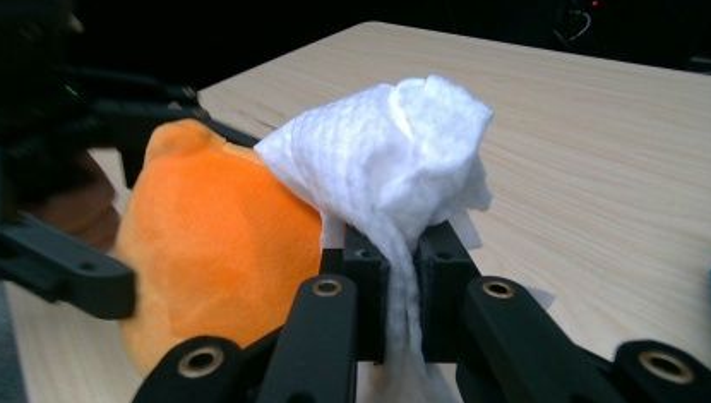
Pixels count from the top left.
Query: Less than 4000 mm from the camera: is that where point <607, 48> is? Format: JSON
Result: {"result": true}
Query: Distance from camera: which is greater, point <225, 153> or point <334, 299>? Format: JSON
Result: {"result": "point <225, 153>"}
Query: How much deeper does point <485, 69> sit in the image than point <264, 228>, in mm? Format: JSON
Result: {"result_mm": 352}
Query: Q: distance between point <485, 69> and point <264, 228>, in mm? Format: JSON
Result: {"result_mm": 434}
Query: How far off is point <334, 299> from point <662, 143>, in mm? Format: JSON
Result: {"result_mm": 361}
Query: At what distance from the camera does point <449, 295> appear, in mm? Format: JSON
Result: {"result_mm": 77}
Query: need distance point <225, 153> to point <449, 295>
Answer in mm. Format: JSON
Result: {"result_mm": 83}
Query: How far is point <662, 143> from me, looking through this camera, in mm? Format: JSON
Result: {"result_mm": 309}
